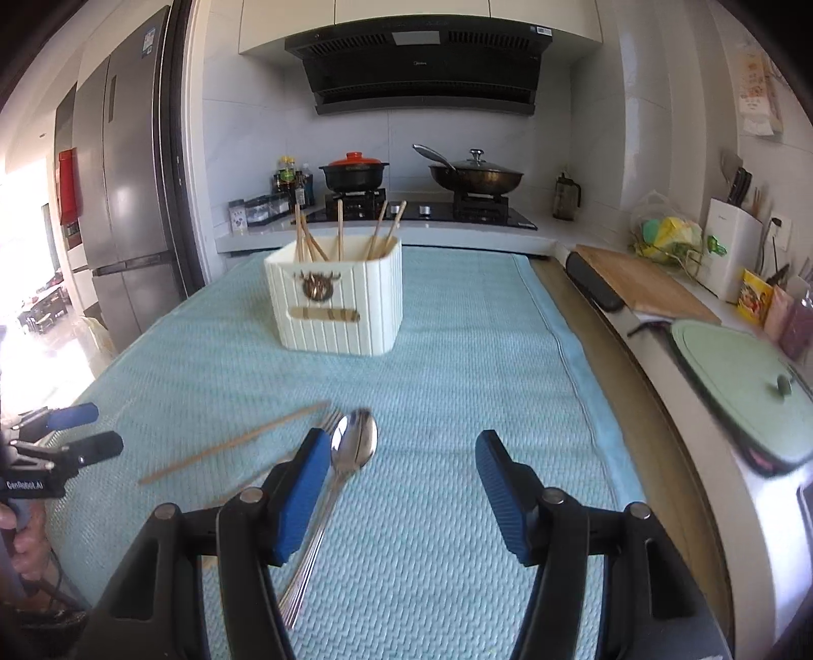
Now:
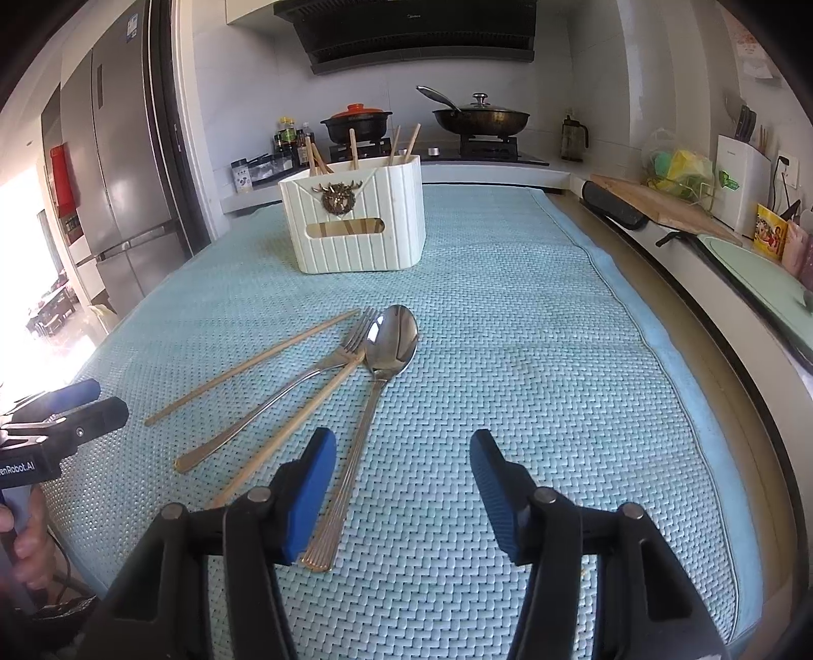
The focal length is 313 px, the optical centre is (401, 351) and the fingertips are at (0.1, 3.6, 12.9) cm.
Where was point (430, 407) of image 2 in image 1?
[381, 505]
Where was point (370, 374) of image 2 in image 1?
[334, 471]
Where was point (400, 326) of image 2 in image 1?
[360, 435]
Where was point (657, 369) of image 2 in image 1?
[599, 475]
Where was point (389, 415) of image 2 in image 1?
[346, 509]
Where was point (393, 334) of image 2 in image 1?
[353, 442]
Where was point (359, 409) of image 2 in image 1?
[322, 501]
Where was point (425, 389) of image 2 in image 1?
[378, 488]
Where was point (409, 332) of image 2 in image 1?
[369, 440]
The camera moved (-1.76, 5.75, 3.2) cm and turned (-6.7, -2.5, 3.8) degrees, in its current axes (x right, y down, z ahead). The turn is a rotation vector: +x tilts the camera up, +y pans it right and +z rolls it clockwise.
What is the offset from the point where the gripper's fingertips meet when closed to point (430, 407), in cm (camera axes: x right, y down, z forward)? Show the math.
In image 1: (381, 505)
Lens distortion: too large to triangulate
Estimated depth ≈ 20.3 cm
Right of the camera = (x − centre x) × depth / focal length = (430 − 401) × 20.3 / 313 = 1.9 cm
Down from the camera = (y − centre y) × depth / focal length = (407 − 351) × 20.3 / 313 = 3.6 cm
From the fingertips = (right, down, depth) − fingertips = (1.9, 3.6, 20.3) − (0.1, 3.6, 12.9) = (1.8, 0.0, 7.4) cm
Between the fingers? no
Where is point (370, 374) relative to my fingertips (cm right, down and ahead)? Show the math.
In image 1: (334, 471)
Lens distortion: too large to triangulate
Estimated depth ≈ 23.2 cm
Right of the camera = (x − centre x) × depth / focal length = (370 − 401) × 23.2 / 313 = -2.3 cm
Down from the camera = (y − centre y) × depth / focal length = (374 − 351) × 23.2 / 313 = 1.7 cm
From the fingertips = (right, down, depth) − fingertips = (-2.3, 1.7, 23.2) − (0.1, 3.6, 12.9) = (-2.4, -1.9, 10.3) cm
Between the fingers? no
